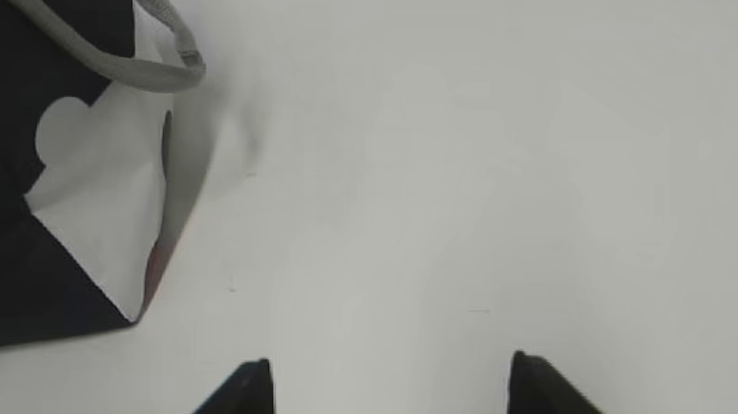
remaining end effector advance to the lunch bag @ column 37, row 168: 240 mm
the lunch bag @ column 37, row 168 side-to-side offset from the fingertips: Left: 175 mm
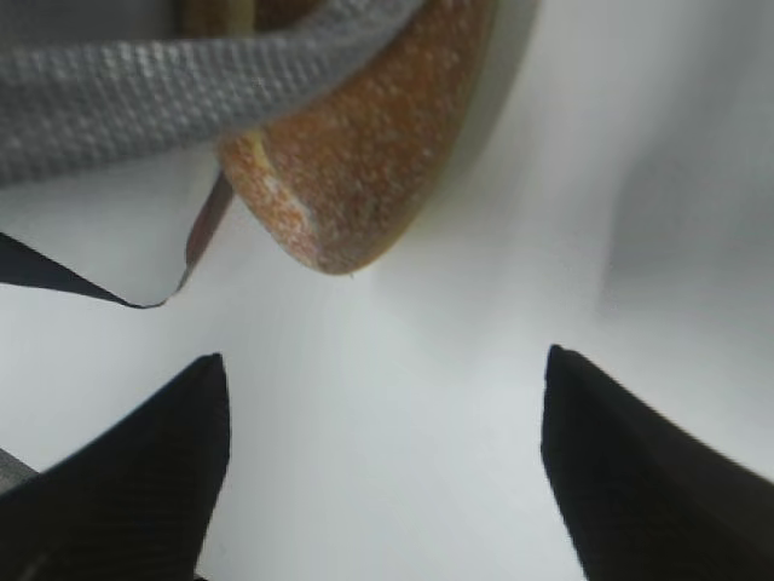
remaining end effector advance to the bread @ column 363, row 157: 18 mm
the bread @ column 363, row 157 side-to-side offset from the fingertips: Left: 4 mm
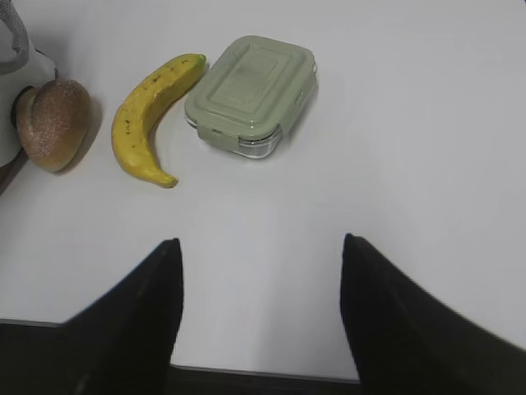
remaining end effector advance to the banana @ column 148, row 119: 332 mm
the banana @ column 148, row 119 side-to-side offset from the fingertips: Left: 116 mm
